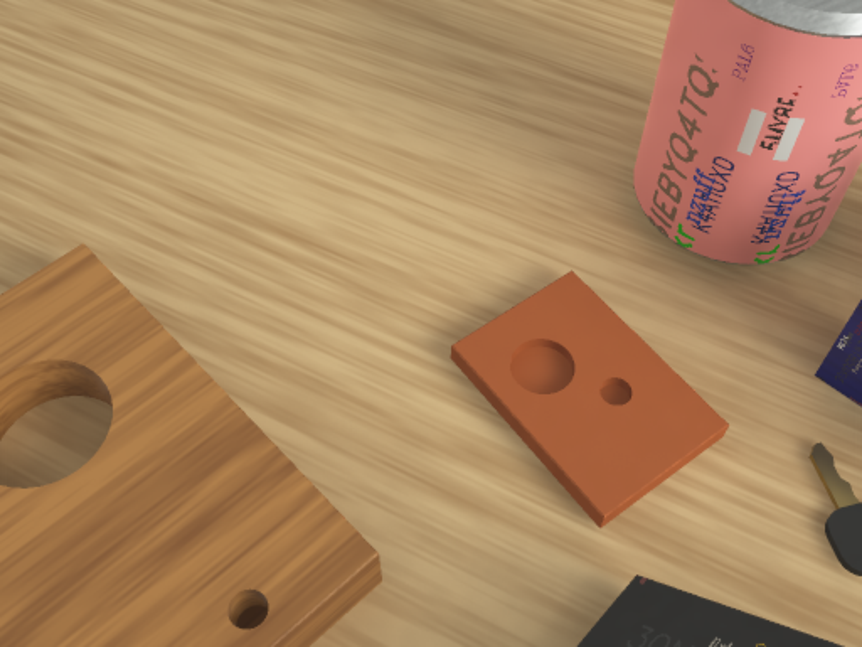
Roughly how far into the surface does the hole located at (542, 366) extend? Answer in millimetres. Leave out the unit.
5

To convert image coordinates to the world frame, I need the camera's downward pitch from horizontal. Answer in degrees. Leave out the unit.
56

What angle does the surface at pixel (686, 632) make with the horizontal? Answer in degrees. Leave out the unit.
43

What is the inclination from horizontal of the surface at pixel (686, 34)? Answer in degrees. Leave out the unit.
90

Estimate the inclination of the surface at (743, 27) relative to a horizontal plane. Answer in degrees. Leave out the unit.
90

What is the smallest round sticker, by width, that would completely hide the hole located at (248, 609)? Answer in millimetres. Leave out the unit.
11

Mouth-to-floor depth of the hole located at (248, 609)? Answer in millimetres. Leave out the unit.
14

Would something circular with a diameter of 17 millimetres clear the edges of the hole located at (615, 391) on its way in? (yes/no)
No

